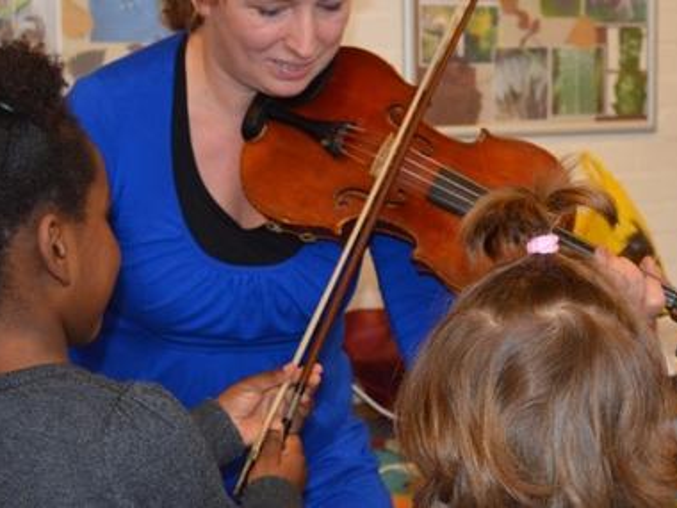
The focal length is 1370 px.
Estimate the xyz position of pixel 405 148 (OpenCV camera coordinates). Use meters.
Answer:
(0.08, -0.13, 1.75)

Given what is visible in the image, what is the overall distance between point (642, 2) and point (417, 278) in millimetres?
2145

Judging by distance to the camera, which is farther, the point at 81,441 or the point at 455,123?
the point at 455,123

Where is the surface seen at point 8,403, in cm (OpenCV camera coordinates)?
(-29, 13, 117)

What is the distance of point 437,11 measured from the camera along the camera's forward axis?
3372mm

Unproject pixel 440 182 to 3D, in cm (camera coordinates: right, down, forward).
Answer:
(14, -9, 182)

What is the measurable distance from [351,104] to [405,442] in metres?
0.65

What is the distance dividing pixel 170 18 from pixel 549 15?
6.37 feet

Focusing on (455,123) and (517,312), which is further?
(455,123)

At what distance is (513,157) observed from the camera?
6.15 ft

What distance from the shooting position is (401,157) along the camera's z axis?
1743mm

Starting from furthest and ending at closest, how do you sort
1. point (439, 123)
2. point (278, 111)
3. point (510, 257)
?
point (439, 123)
point (278, 111)
point (510, 257)

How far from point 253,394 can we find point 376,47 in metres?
1.92

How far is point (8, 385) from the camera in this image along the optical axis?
1188mm

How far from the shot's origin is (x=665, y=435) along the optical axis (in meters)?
1.32

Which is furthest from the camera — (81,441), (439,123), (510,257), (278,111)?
(439,123)

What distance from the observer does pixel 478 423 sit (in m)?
1.26

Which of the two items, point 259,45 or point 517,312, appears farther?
point 259,45

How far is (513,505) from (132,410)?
0.36 m

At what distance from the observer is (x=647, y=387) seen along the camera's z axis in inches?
50.8

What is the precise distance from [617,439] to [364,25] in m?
2.17

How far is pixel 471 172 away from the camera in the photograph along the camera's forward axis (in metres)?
1.86

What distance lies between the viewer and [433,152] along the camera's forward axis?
187cm
